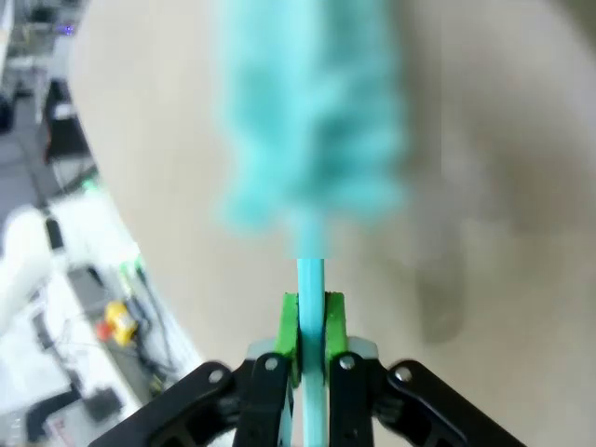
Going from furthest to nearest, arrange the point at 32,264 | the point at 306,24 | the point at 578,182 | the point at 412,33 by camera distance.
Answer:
the point at 32,264 > the point at 412,33 > the point at 578,182 > the point at 306,24

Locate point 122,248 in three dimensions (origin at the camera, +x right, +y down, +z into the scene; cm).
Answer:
(-28.3, 2.8, 49.3)

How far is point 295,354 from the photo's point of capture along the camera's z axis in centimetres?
11.1

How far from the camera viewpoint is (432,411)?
0.077 metres

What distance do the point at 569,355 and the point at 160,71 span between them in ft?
1.265

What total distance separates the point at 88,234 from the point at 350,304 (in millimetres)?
421

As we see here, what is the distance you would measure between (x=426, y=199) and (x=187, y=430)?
15.8cm

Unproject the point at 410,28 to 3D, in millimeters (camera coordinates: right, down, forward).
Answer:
(62, -112, 156)

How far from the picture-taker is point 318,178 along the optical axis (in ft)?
0.359

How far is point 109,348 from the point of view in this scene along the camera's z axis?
70.4 centimetres

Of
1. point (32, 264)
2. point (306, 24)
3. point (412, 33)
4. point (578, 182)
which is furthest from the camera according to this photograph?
point (32, 264)

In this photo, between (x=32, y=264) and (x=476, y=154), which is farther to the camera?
(x=32, y=264)

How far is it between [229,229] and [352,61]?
0.607 feet

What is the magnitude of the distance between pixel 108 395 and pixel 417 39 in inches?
35.60

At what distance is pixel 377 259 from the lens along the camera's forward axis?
0.201 meters

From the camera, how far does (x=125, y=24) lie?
11.50 inches

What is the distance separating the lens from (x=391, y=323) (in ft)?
0.673

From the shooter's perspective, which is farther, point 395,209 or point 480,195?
point 395,209

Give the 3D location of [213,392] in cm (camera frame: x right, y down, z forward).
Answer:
(-2.5, 4.7, 8.8)

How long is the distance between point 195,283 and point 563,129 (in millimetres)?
309

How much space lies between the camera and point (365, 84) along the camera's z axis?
0.104 meters

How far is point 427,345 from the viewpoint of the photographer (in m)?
0.194

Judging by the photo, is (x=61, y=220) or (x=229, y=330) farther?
(x=61, y=220)
